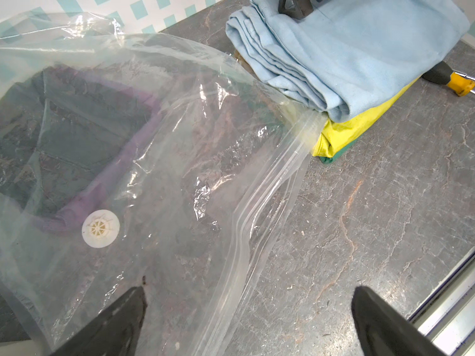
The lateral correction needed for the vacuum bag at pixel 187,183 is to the left.
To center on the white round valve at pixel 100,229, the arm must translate left.
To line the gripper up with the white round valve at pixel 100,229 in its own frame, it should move 8.9 inches left and 4.9 inches down.
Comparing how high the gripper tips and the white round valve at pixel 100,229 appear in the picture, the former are lower.
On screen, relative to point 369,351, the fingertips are higher.
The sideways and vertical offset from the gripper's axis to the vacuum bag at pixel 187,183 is 3.7 inches left and 2.9 inches down.
